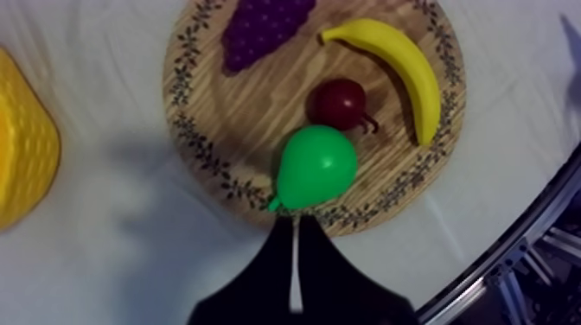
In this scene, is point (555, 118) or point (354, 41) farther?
point (555, 118)

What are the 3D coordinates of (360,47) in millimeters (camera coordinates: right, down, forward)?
(74, -123, 330)

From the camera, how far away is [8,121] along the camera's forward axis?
0.207 metres

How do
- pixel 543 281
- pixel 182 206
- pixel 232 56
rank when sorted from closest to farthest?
pixel 232 56
pixel 182 206
pixel 543 281

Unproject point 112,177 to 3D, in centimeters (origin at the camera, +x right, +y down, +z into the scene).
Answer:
(-19.7, 1.4, 33.5)

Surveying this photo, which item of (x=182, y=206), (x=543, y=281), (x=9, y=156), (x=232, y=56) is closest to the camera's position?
(x=9, y=156)

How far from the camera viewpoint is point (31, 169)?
9.93 inches

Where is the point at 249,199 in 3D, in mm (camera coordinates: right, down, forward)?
(-41, 35, 339)

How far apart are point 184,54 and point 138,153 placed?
0.117 metres

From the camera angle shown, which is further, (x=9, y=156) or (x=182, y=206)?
(x=182, y=206)

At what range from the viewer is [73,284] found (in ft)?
1.111

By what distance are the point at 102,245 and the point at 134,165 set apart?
4.18 inches

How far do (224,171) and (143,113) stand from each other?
0.362 feet

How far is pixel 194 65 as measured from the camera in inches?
12.72

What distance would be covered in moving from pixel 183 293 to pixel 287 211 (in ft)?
0.518

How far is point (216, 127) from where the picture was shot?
1.094 ft

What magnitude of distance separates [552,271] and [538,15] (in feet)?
1.274

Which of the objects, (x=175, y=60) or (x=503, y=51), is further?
(x=503, y=51)

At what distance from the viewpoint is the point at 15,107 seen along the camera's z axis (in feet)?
0.732

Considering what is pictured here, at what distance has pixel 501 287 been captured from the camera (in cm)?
36.7

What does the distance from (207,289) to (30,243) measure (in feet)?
0.808

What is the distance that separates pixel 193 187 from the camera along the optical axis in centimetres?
34.4

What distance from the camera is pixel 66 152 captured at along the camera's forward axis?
1.073 ft
